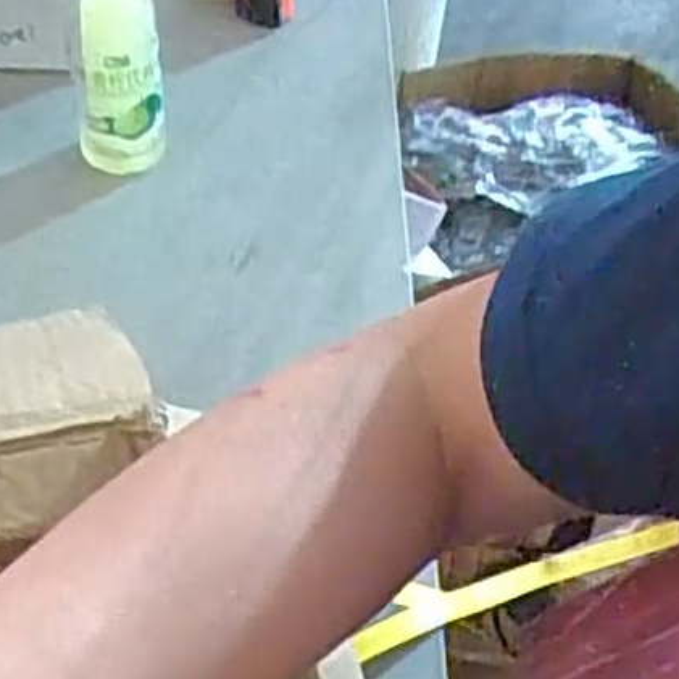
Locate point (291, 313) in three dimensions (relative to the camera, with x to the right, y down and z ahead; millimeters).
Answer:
(-32, -17, 742)

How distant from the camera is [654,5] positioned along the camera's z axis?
2586mm

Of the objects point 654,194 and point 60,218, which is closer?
point 654,194

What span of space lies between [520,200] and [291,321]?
65.6cm

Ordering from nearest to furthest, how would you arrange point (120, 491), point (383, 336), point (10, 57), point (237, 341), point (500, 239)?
1. point (120, 491)
2. point (383, 336)
3. point (237, 341)
4. point (10, 57)
5. point (500, 239)

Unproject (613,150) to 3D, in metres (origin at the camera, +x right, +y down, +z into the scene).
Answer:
(0.327, -0.225, 1.387)

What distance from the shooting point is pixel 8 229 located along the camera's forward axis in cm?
79.6

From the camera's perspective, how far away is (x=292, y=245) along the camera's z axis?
77.7 centimetres

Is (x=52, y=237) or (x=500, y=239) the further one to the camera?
(x=500, y=239)

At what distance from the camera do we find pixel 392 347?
1.173ft

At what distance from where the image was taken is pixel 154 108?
0.769m

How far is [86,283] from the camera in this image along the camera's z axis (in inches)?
29.27

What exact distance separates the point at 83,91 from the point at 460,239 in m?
0.642

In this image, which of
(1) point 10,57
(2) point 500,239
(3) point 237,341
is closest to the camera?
(3) point 237,341

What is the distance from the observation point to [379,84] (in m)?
0.859

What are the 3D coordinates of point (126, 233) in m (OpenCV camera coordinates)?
(-0.144, -0.072, 0.768)

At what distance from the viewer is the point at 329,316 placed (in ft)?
2.447

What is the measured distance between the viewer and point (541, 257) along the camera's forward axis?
0.344 meters

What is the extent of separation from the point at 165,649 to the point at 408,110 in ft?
4.117

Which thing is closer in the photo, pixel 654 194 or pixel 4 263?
pixel 654 194

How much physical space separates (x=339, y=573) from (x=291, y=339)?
415 mm

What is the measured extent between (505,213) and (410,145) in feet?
0.596

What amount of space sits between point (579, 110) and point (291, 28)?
2.107 feet
